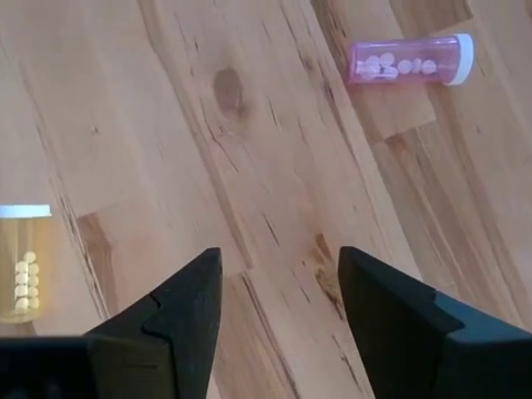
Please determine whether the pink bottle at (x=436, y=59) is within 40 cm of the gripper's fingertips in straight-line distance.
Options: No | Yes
Yes

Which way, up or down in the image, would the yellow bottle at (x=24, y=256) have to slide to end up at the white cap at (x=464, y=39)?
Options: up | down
up

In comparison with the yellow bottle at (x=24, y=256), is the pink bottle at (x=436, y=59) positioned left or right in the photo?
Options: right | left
right

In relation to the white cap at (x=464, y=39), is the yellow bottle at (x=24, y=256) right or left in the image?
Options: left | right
left

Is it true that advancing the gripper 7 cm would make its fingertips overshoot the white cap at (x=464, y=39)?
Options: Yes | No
No

